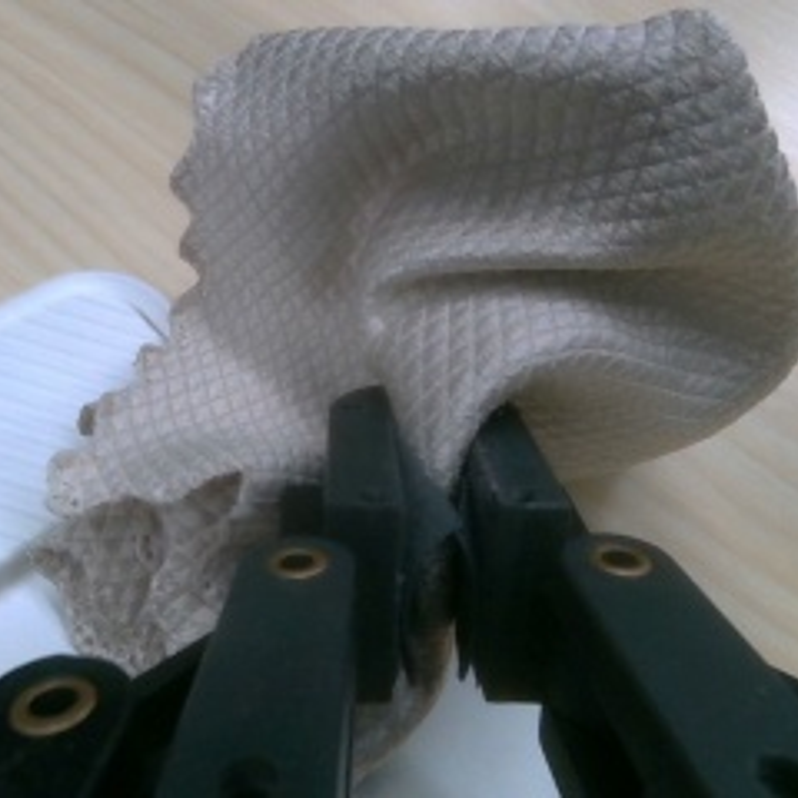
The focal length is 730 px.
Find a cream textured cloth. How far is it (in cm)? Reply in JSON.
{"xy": [497, 221], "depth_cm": 8.7}
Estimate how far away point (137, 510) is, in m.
0.099
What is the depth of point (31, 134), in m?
0.181
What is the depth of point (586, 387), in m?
0.093
